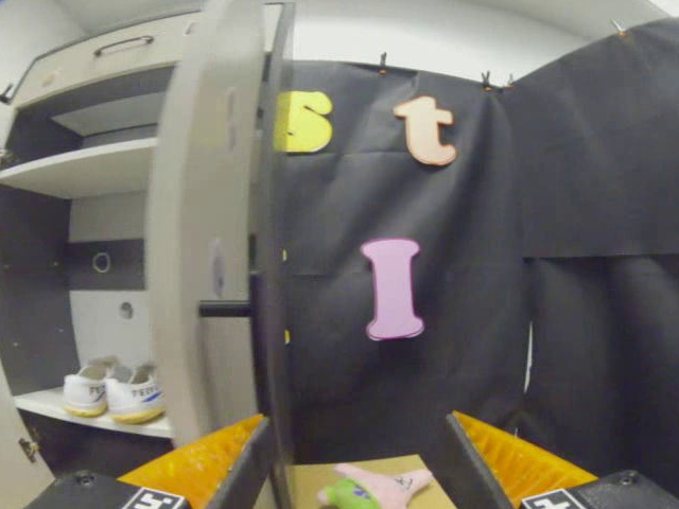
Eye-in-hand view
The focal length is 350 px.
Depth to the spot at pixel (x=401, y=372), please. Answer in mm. Approx. 928 mm
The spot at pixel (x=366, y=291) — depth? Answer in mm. Approx. 941 mm
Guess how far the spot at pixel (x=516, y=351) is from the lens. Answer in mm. Approx. 948 mm
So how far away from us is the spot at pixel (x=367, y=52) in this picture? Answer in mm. Approx. 1011 mm
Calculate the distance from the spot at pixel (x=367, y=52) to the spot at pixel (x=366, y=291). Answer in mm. Approx. 952 mm
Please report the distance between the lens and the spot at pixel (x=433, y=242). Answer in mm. Approx. 964 mm
